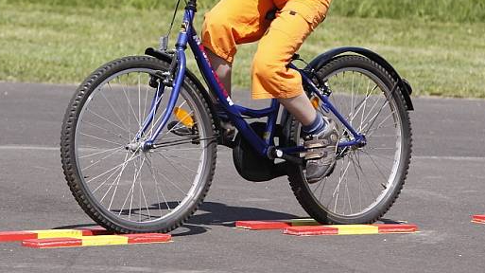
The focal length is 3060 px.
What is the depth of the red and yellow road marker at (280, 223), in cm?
1448.4
